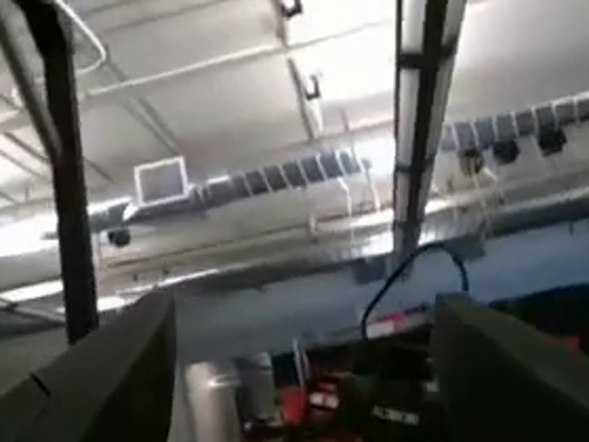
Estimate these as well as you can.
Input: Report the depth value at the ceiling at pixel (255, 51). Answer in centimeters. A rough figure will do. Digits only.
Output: 352
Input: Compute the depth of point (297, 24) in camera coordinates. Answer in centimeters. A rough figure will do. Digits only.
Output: 341
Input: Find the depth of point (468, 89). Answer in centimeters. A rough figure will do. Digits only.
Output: 421
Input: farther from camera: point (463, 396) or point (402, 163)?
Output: point (402, 163)
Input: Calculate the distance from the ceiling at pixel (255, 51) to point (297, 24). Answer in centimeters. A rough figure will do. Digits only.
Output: 27
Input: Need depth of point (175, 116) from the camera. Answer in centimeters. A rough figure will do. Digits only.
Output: 401
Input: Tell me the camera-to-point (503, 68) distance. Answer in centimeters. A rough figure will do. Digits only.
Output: 407
